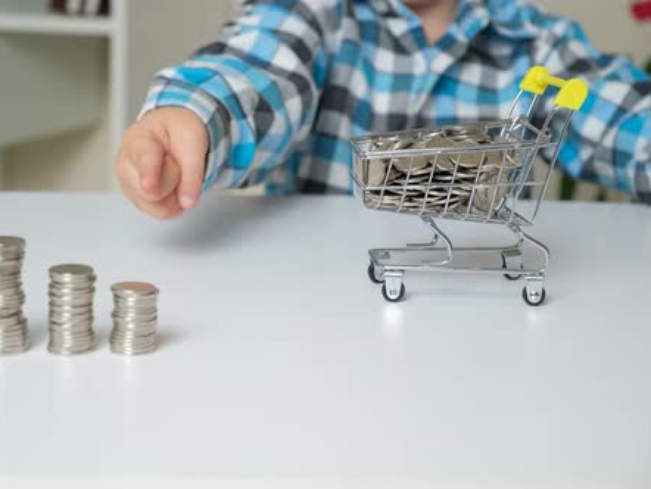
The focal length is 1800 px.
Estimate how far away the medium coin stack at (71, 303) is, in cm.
84.2
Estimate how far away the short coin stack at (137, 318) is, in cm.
84.3
